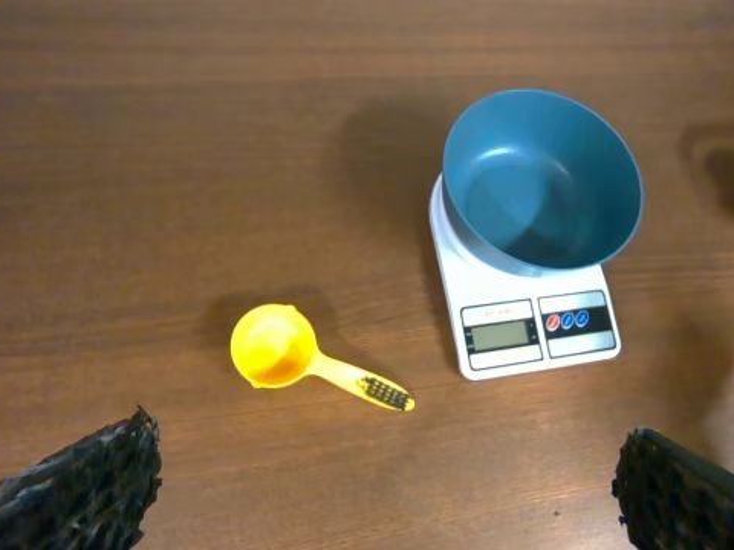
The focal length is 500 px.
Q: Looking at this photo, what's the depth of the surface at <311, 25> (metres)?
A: 0.560 m.
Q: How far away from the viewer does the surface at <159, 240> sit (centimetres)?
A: 44.9 cm.
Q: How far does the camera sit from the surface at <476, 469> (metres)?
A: 0.404 m.
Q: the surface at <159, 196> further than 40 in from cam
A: No.
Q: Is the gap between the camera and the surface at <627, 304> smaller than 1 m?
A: Yes.
